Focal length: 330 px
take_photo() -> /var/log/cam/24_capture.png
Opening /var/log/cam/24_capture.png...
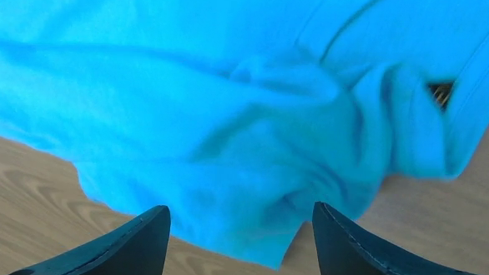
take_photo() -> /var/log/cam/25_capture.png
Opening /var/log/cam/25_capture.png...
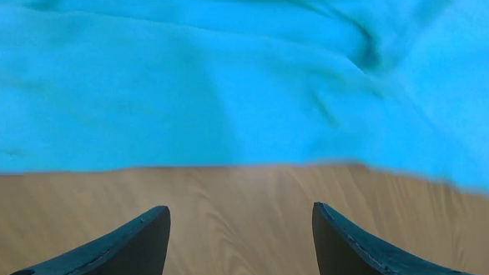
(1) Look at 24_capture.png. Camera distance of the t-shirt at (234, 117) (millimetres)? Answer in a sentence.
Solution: Relative to the camera, the t-shirt at (234, 117) sits at a depth of 181 millimetres.
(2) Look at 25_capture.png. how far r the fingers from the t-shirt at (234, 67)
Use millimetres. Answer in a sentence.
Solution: Distance from the claw tips to the t-shirt at (234, 67) is estimated at 128 millimetres.
